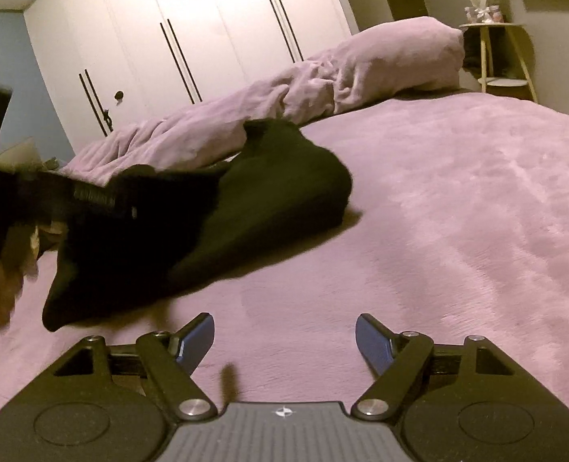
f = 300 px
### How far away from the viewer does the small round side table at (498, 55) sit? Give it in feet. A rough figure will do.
Approx. 5 ft.

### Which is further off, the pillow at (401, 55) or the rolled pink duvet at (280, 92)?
The rolled pink duvet.

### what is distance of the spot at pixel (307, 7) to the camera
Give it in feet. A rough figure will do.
Approx. 6 ft.

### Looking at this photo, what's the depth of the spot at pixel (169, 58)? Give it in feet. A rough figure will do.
Approx. 6 ft.

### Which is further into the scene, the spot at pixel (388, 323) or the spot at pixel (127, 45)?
The spot at pixel (127, 45).

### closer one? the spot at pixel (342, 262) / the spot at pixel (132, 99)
The spot at pixel (342, 262).

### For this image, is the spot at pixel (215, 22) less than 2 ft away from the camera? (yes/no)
No.

